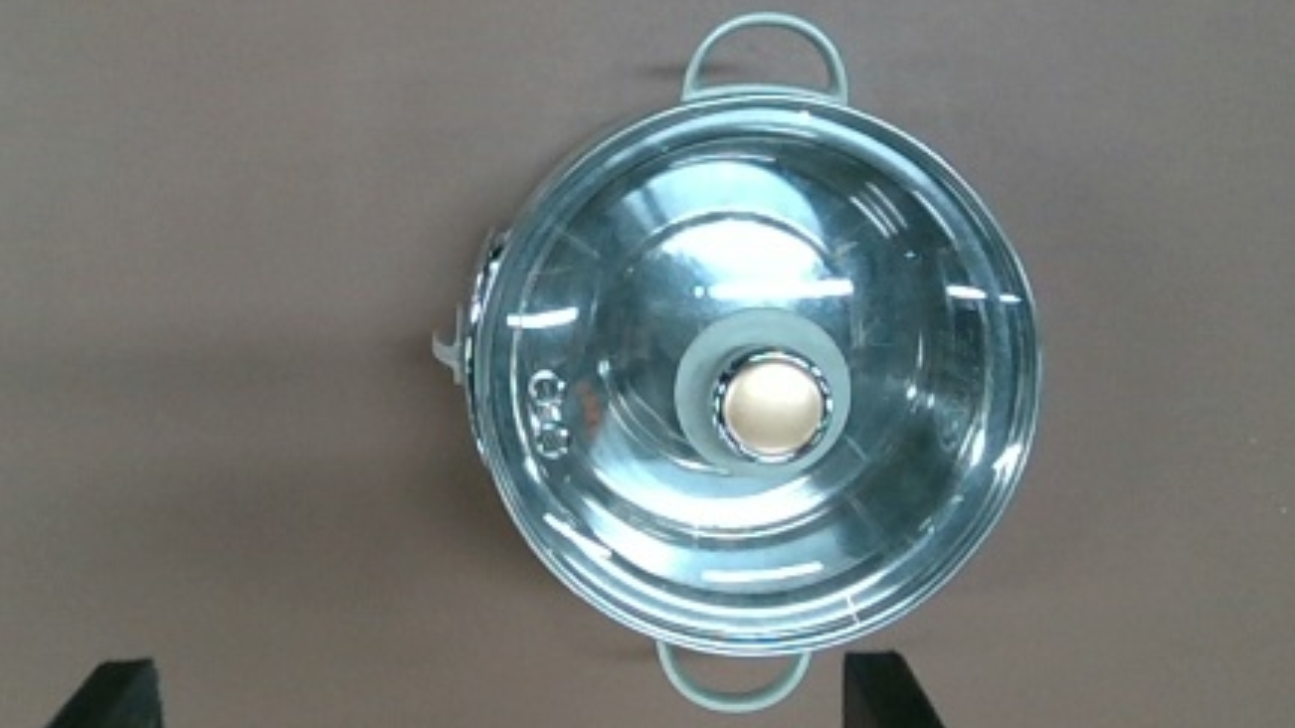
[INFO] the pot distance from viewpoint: 459 mm
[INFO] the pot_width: 242 mm
